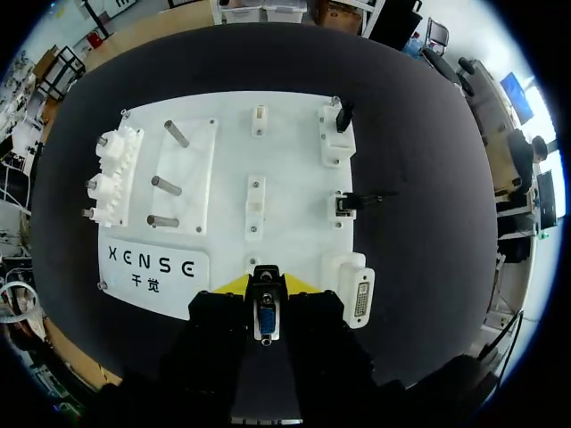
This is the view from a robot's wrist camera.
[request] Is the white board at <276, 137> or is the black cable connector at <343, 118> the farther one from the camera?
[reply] white board
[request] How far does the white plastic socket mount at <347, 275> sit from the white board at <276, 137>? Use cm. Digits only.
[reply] 14.2
